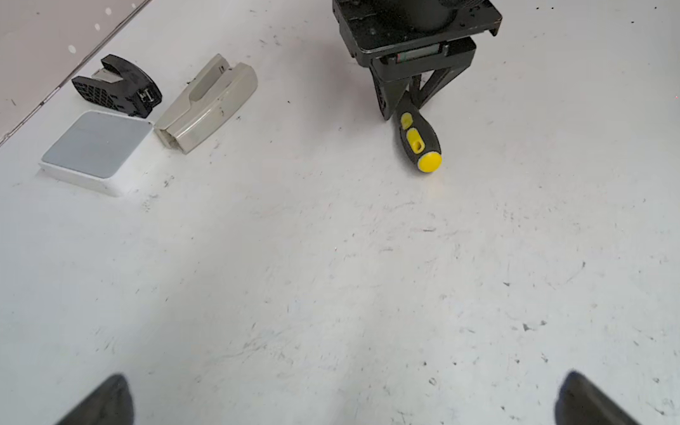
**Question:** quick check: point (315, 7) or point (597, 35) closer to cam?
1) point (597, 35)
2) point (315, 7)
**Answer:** 1

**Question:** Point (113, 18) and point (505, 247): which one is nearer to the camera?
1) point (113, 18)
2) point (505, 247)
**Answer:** 2

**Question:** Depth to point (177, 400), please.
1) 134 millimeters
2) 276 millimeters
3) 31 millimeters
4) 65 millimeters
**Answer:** 2

